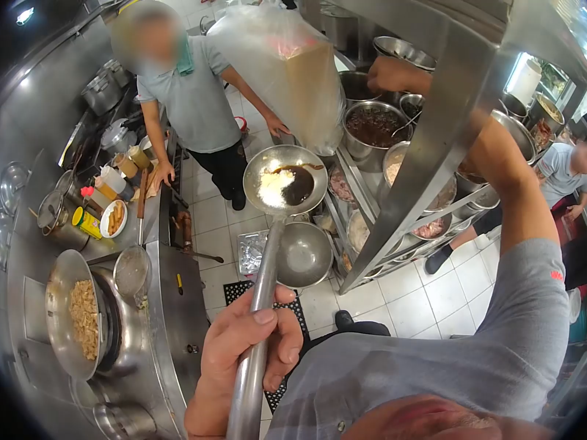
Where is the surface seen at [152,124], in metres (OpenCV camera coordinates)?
(-0.682, -0.436, 0.848)

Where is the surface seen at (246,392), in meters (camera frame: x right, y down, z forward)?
(-0.036, 0.131, 0.130)

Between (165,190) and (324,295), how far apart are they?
110.8cm

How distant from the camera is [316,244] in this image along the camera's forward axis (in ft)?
3.60

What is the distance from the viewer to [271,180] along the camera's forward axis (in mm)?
376

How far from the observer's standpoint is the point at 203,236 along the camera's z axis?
1.64 metres

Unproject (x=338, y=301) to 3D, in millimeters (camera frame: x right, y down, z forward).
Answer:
(287, 530, 1375)

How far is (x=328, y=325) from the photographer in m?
1.33

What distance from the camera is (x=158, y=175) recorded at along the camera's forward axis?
93.5cm

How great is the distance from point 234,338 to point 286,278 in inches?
34.92

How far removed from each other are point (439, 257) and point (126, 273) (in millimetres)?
1873

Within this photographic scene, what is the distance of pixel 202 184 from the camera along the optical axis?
6.115 ft

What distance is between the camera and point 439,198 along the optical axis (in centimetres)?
32.0

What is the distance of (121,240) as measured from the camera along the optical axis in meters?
0.84

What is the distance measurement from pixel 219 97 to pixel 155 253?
2.387 ft

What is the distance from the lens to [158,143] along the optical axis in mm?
893

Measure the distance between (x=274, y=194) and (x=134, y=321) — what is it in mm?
878
